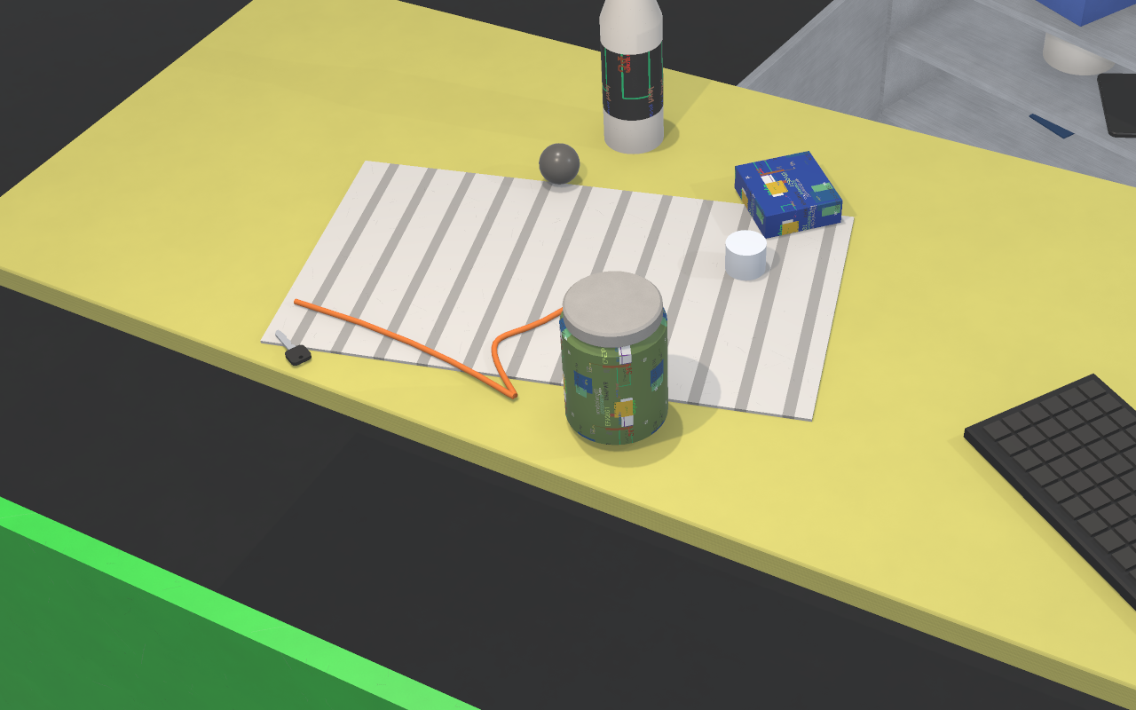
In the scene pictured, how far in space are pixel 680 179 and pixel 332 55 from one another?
446mm

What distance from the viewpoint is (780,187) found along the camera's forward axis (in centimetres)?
152.9

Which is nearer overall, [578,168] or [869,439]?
[869,439]

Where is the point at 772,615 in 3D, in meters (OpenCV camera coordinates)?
(0.296, 0.376, 2.367)

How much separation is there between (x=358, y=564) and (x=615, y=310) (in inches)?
51.52

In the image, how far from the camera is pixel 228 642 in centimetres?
105.1

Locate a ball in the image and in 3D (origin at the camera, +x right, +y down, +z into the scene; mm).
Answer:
[559,163], at (-8, -183, 1566)

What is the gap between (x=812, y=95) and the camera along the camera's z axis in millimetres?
2351

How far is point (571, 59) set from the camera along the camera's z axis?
1766 mm

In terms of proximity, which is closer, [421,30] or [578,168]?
[578,168]

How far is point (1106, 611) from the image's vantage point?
1186 millimetres

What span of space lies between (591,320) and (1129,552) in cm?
43.3

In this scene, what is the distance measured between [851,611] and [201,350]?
4.020 feet

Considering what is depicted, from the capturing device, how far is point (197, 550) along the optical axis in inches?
98.91

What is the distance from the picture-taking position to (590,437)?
1.324 metres

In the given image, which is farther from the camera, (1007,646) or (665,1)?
(665,1)

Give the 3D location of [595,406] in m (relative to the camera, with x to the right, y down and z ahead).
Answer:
(0.022, 0.041, 1.297)

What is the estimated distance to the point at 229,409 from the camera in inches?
107.91
